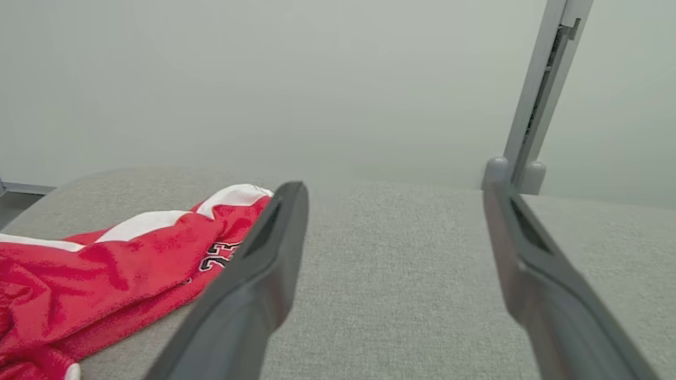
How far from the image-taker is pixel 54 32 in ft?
2.432

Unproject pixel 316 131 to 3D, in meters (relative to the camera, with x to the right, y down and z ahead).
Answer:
(-0.035, -0.104, 0.785)

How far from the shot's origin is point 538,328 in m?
0.072

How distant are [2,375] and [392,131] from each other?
60.6cm

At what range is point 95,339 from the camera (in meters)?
0.287

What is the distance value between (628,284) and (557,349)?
347 mm

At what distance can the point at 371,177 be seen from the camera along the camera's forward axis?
2.701ft

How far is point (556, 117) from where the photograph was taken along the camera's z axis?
0.714 m

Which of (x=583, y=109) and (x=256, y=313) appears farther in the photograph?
(x=583, y=109)

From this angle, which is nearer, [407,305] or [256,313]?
[256,313]

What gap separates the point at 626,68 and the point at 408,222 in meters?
0.528

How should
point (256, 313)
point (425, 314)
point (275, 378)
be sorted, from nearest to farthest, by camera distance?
point (256, 313) < point (275, 378) < point (425, 314)

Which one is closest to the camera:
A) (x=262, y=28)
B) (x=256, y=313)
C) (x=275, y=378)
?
(x=256, y=313)

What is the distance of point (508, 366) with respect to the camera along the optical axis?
277 millimetres

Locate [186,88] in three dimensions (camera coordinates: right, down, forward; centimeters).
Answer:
(-24.8, -17.1, 76.9)

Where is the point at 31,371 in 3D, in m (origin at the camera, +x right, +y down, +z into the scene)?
(-0.170, 0.101, 0.276)

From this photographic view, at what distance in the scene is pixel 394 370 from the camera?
0.277 metres

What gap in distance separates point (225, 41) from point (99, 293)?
0.511 meters

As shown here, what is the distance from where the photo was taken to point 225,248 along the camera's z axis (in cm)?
34.9

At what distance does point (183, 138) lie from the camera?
825 millimetres

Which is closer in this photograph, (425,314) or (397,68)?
(425,314)

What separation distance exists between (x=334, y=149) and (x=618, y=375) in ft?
2.465

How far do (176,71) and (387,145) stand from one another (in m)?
0.368
